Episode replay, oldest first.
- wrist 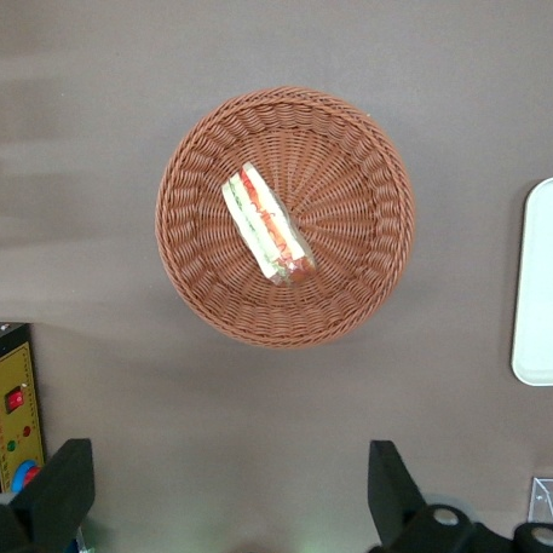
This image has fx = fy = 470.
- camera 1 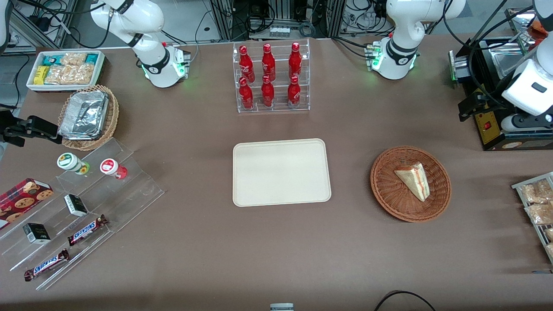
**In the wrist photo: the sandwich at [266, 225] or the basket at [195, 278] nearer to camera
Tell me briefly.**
The sandwich is the nearer one.

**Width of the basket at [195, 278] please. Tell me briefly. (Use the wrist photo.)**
Something like 29.0 cm.

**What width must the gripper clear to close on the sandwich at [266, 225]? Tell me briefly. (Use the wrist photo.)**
It measures about 5.3 cm.

